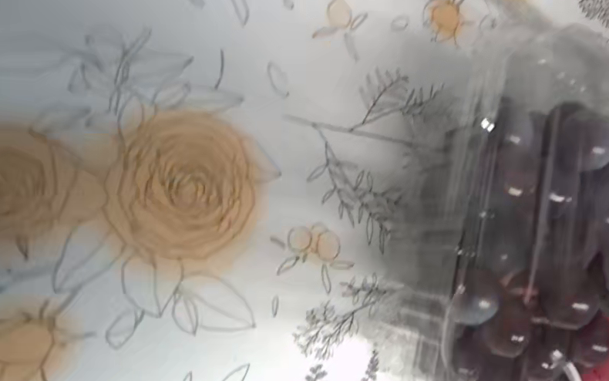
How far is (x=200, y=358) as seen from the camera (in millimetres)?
166

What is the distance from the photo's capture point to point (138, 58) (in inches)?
6.49

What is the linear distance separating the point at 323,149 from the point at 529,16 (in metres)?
0.123

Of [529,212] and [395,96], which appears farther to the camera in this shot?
[395,96]

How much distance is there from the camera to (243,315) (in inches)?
6.76

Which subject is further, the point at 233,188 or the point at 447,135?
the point at 447,135

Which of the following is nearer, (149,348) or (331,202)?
(149,348)

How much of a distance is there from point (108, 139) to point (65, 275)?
0.035 metres

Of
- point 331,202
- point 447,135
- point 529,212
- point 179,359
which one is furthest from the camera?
point 447,135

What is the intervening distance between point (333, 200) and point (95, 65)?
0.078 meters

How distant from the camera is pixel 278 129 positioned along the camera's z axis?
0.179 m

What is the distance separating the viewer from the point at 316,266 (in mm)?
182

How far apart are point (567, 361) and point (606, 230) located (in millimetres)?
40

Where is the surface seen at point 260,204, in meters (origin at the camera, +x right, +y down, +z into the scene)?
(-0.012, 0.005, 0.176)

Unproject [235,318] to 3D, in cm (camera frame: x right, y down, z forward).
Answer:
(-1.9, 3.7, 17.1)

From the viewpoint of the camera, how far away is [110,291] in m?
0.159

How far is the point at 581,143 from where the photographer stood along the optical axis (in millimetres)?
145

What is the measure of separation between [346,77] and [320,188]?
39 millimetres

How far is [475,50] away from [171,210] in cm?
13.4

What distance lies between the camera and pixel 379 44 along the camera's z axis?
196 mm

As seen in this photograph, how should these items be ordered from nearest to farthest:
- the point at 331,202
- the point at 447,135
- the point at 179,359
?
1. the point at 179,359
2. the point at 331,202
3. the point at 447,135

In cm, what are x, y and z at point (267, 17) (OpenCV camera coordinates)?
(-1.0, -5.2, 18.0)

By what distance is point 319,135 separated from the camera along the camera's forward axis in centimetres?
18.5
